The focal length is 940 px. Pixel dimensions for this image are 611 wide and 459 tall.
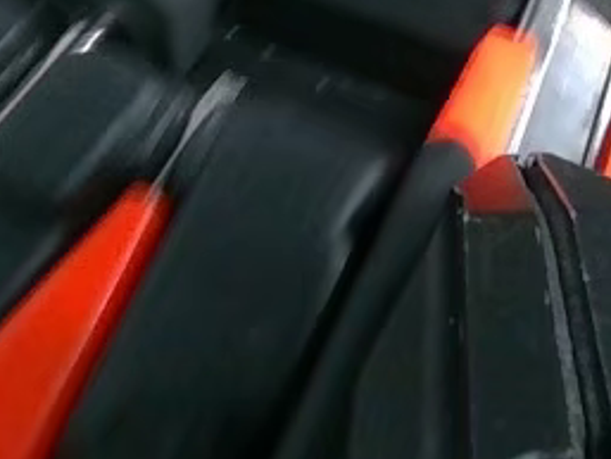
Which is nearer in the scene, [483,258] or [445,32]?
[483,258]

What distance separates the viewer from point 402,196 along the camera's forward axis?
0.10 metres

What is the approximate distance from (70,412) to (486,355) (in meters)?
0.05

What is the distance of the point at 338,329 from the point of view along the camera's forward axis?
0.319ft

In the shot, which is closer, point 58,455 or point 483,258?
point 483,258

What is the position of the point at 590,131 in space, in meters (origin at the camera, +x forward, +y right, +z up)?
(0.109, 0.034, 0.012)

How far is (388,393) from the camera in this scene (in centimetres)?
6.5

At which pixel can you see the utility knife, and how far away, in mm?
(574, 79), 112 mm

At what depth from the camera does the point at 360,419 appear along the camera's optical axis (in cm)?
6.3

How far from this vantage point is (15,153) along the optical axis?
10.8 cm

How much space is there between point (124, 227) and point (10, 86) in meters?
0.02

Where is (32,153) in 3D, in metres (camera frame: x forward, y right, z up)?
(0.108, -0.030, 0.009)

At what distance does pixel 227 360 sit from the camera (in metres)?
0.10

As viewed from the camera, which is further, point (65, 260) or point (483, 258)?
point (65, 260)

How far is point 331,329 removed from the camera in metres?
0.10

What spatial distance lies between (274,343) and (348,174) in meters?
0.02

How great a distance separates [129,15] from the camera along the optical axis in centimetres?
11.7

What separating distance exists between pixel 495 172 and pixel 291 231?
0.075 feet
